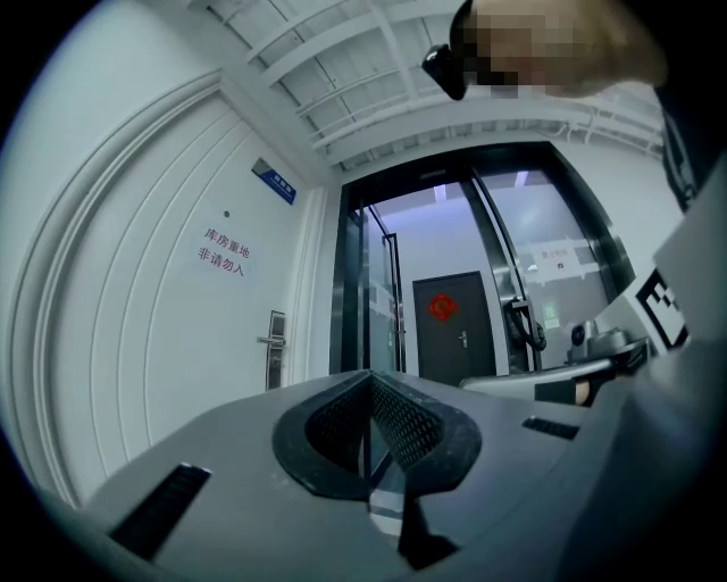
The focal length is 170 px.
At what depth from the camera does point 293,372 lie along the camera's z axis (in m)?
0.692

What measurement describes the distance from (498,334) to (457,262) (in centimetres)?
166.2

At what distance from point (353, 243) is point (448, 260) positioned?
2877 mm

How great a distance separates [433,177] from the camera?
1.252 meters

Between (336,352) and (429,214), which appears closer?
(336,352)

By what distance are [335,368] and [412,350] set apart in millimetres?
2672

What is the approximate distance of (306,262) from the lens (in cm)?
88.4

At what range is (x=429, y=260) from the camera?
3.595 meters

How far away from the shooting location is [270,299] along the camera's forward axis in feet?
2.274

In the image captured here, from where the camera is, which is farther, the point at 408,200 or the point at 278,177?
the point at 408,200

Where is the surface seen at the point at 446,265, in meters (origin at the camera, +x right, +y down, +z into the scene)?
(1.739, -0.510, 3.423)

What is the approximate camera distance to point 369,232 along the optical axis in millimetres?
1444

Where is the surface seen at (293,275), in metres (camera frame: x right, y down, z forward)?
(-0.363, -0.070, 0.832)

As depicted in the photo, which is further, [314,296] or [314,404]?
[314,296]

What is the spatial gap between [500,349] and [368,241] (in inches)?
119.59

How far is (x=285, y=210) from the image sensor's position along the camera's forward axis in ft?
2.709

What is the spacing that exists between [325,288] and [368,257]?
1.461 feet

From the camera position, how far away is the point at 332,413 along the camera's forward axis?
0.068 metres

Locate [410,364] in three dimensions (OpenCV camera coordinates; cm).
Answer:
(88.8, 146.5, 313.1)

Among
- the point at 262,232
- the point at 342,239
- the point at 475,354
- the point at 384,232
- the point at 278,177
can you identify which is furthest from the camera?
the point at 475,354

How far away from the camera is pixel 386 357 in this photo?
1.317 meters

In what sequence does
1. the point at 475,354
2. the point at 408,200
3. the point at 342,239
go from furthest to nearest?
the point at 408,200
the point at 475,354
the point at 342,239

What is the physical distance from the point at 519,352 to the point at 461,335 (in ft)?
8.694
